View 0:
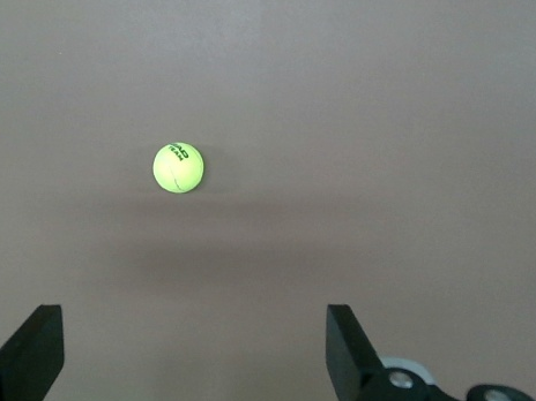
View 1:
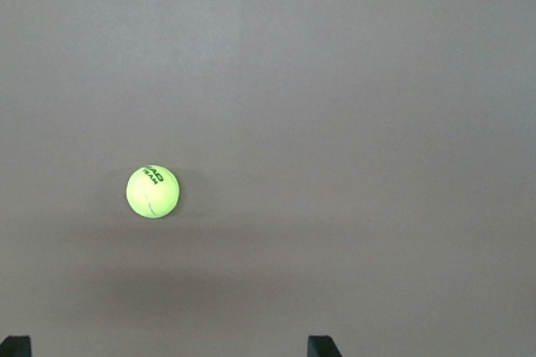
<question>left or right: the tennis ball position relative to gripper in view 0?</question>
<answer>left</answer>
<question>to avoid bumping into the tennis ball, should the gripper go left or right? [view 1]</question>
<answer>right</answer>
